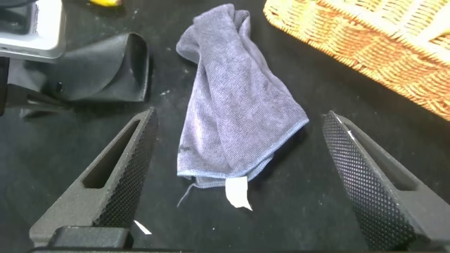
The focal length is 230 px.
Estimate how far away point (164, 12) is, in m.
0.29
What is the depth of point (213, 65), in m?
0.22
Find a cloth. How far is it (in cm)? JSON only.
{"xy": [232, 112], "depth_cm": 22.0}
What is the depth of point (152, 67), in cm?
27.7
